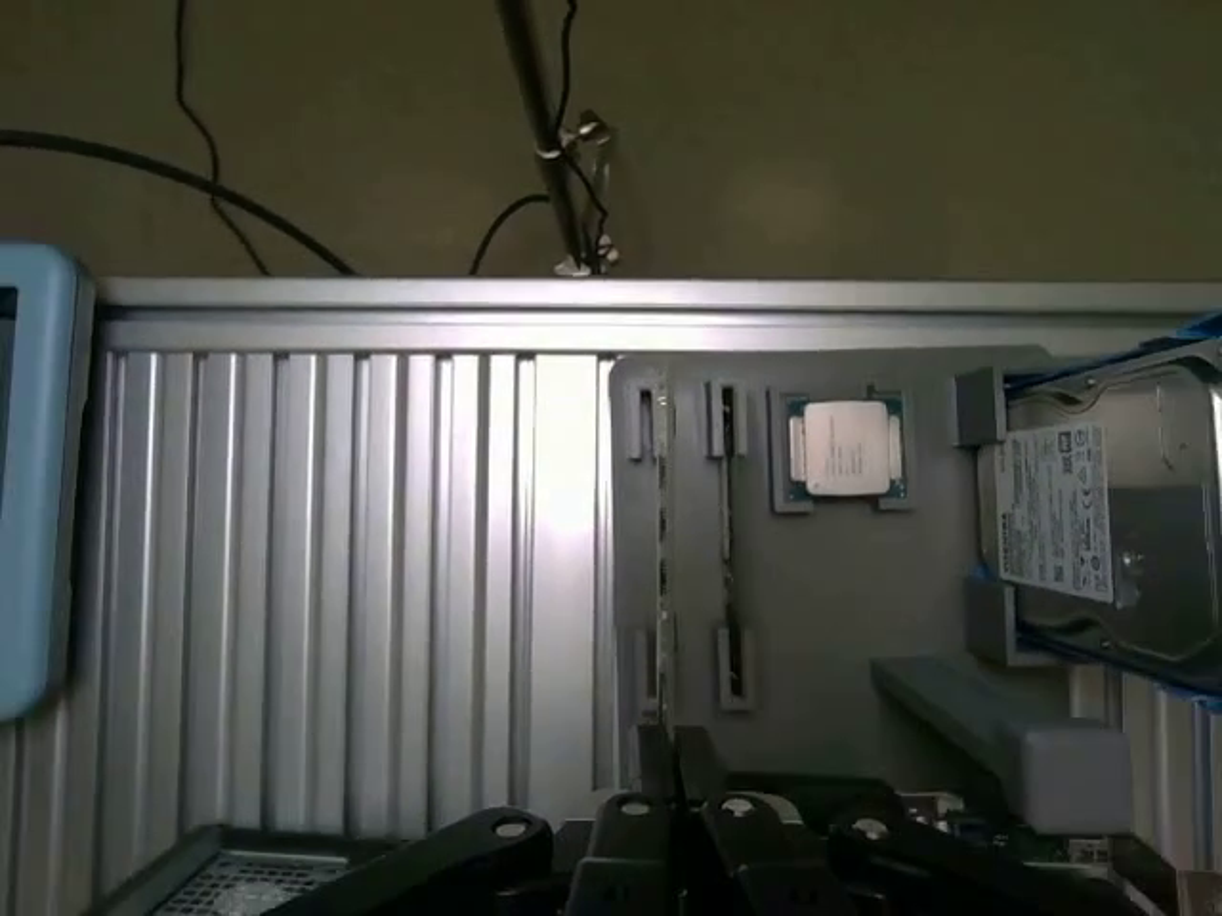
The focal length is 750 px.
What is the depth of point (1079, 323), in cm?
36.1
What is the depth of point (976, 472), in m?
0.349
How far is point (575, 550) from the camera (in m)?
0.360
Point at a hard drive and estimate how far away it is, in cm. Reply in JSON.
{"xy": [1100, 516], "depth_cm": 25.3}
